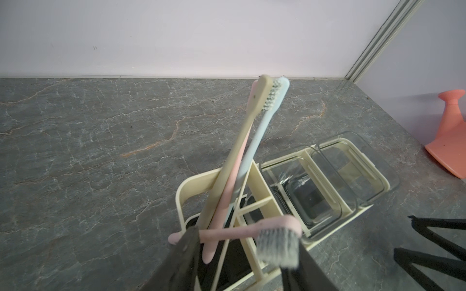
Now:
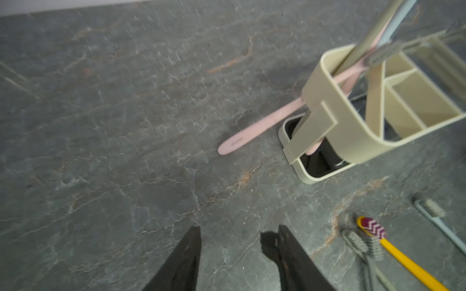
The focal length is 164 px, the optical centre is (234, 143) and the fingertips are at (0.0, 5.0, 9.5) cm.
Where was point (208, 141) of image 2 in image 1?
[91, 247]
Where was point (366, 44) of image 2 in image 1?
[228, 169]
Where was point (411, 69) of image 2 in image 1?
[268, 197]
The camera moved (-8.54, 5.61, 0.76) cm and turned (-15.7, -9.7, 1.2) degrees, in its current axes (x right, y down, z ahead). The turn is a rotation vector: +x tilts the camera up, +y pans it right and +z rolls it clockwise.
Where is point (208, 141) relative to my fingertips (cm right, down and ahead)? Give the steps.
Same point in image 1: (91, 247)
Lens distortion: small
Without the rotation = (91, 247) rotated by (15.7, 9.7, -1.2) degrees = (147, 187)
Disparity in x = 147 - 208 = -61 px
Pixels from centre = 147 - 234 = -87 px
Depth = (focal length * move right - pixels from centre * move ahead) / disparity = (164 * (-8.54) - (-87) * 0.76) / (-61) = (-1400.56 - (-66.12)) / (-61) = -1334.44 / (-61) = 21.9 cm
Right of the camera = (x - centre x) * depth / focal length = (208 - 234) * 21.9 / 164 = -3.5 cm
Down from the camera = (y - centre y) * depth / focal length = (141 - 143) * 21.9 / 164 = -0.3 cm
From the fingertips = (right, down, depth) - fingertips = (-3.5, -0.3, 21.9) - (0.0, 5.0, 9.5) = (-3.5, -5.3, 12.4) cm
Between the fingers? no
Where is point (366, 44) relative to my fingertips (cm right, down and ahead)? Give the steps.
Same point in image 1: (228, 169)
Lens distortion: small
Without the rotation = (228, 169) rotated by (15.7, 9.7, -1.2) degrees = (256, 124)
Disparity in x = 256 - 366 = -110 px
Pixels from centre = 256 - 234 = 22 px
Depth = (focal length * move right - pixels from centre * move ahead) / disparity = (164 * (-8.54) - 22 * 0.76) / (-110) = (-1400.56 - 16.72) / (-110) = -1417.28 / (-110) = 12.9 cm
Right of the camera: about 10.3 cm
Down from the camera: about -7.3 cm
From the fingertips = (right, down, depth) - fingertips = (10.3, -7.3, 12.9) - (0.0, 5.0, 9.5) = (10.3, -12.3, 3.4) cm
Between the fingers? no
